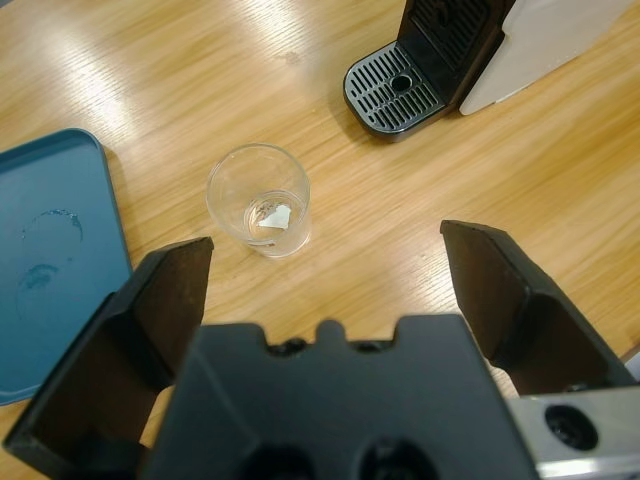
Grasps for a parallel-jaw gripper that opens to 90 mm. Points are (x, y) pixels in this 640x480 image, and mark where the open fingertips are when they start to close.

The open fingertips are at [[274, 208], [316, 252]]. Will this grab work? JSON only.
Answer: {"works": true}

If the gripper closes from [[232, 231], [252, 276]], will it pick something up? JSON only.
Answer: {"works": false, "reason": "blocked"}

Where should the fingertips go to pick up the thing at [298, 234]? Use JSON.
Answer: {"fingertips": [[272, 218], [304, 254]]}

